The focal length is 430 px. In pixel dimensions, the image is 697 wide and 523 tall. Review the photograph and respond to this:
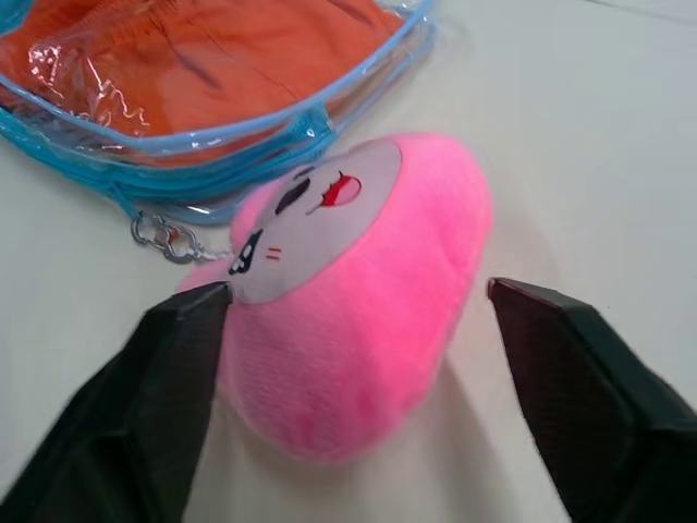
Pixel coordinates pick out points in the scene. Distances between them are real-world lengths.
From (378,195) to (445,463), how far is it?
80mm

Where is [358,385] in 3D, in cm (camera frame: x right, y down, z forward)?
(0.3, 2.6, 9.0)

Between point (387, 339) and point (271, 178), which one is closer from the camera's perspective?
point (387, 339)

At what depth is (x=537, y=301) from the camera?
8.3 cm

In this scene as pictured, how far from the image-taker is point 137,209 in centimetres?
17.2

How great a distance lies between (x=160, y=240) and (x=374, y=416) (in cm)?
11.6

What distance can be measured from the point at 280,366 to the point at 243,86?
13.4 centimetres

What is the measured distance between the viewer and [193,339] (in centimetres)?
7.6

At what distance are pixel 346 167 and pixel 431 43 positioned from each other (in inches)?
6.78

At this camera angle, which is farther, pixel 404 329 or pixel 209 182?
pixel 209 182

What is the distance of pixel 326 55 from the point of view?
0.651ft

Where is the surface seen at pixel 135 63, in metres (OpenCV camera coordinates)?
(-0.092, -0.087, 0.191)

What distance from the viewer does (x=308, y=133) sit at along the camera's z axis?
0.173 metres

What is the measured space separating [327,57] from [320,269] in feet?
0.460

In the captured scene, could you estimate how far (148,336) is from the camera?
69 mm

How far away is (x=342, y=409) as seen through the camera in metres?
0.091

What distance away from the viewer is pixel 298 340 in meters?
0.095

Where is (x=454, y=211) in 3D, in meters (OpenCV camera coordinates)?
(0.028, -0.012, 0.107)

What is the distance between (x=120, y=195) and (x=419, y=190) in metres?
0.124

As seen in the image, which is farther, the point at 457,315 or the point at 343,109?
the point at 343,109

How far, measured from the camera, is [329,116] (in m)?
0.193
